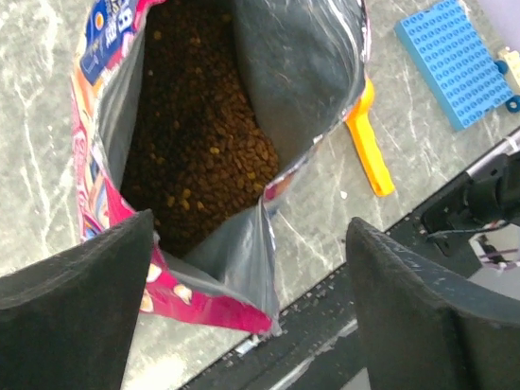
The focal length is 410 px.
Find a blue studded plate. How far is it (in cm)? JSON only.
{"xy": [458, 59], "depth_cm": 64.2}
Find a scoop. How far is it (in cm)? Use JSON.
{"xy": [368, 149], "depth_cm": 54.6}
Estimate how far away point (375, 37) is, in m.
0.62
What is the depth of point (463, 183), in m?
0.61
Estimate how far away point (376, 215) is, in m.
0.56
